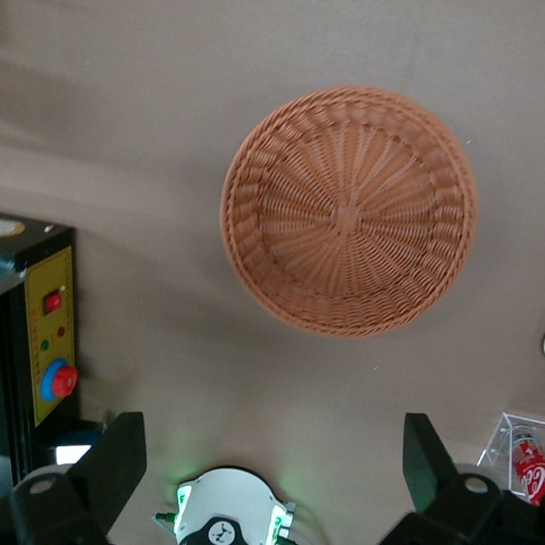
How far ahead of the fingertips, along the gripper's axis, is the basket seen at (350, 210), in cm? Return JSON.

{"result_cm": 39.8}

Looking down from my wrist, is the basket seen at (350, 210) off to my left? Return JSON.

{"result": false}

